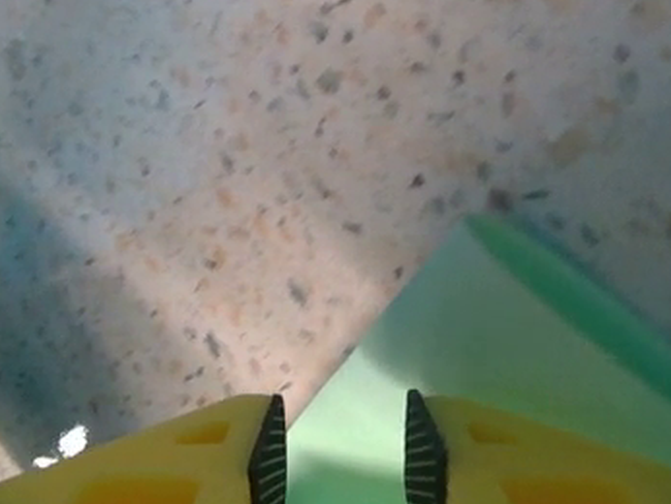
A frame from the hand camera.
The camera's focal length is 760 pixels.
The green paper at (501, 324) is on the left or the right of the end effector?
Right
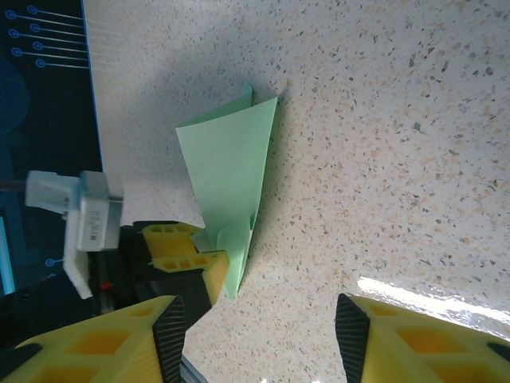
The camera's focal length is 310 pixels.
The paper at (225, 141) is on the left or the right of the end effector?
Left
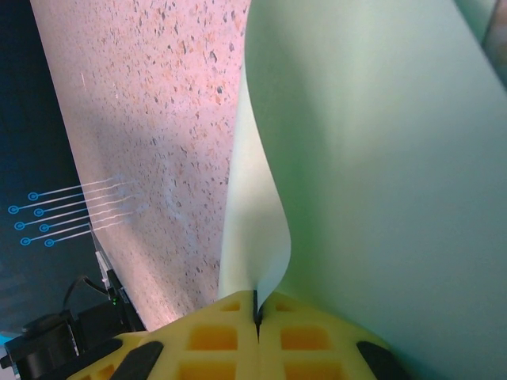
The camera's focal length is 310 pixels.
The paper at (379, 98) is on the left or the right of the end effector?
Right
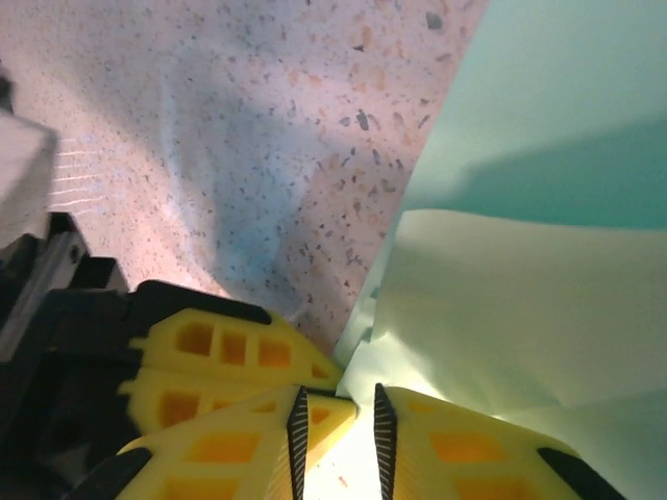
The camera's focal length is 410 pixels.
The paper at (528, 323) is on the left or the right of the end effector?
Right
